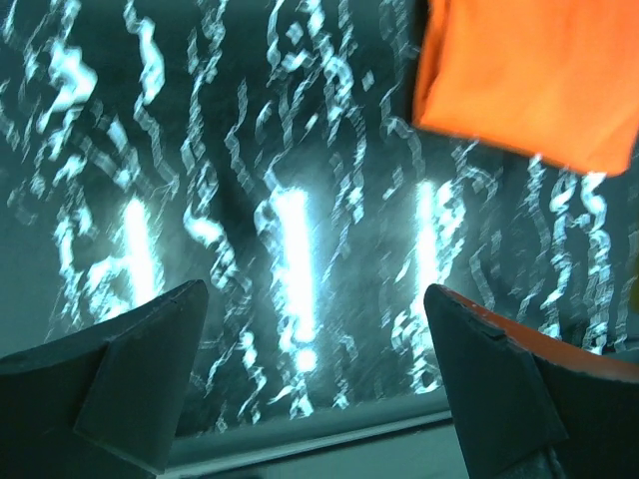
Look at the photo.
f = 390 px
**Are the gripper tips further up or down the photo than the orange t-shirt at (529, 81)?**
down

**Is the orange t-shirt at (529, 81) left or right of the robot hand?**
right

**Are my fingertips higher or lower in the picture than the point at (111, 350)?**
higher

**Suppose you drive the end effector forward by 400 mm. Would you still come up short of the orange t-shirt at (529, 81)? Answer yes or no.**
no

